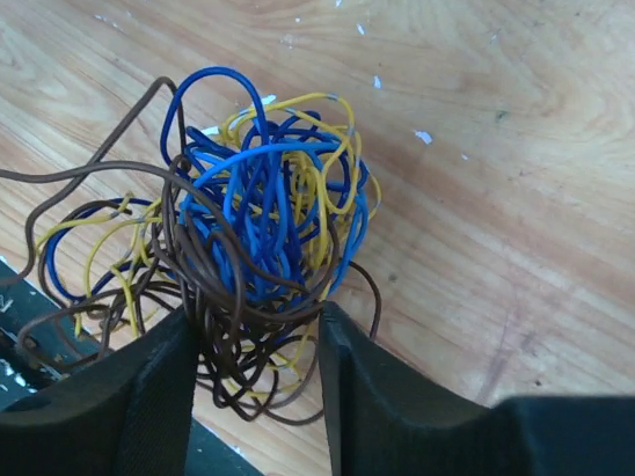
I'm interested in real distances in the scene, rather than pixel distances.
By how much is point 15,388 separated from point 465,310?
196mm

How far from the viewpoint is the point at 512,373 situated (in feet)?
0.552

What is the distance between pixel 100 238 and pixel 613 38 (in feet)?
0.668

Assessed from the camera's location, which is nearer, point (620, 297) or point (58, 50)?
point (620, 297)

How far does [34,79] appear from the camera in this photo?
21.8 cm

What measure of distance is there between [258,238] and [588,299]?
10.9 centimetres

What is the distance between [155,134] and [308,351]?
0.108 meters

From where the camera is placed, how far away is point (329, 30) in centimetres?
18.8

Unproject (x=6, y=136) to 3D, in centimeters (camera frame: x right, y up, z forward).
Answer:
(-14.4, 4.7, 22.1)

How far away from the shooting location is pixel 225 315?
0.416ft

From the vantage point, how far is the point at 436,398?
3.06 inches

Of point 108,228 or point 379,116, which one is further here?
point 108,228

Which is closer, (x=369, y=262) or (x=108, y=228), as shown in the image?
(x=369, y=262)

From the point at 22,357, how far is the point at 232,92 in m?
0.160

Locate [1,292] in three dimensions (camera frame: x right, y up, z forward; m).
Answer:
(-0.161, -0.028, 0.241)

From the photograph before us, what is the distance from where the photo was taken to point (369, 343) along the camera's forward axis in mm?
108

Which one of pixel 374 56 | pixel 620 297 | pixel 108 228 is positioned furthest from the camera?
pixel 108 228

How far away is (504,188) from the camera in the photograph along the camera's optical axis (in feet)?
0.563

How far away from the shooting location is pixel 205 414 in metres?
0.193

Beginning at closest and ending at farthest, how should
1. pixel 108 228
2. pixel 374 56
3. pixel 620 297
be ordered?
1. pixel 620 297
2. pixel 374 56
3. pixel 108 228

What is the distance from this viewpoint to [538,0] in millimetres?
172

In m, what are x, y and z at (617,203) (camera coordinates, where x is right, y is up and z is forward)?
(0.094, 0.011, 0.164)

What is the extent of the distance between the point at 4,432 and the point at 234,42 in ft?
0.597
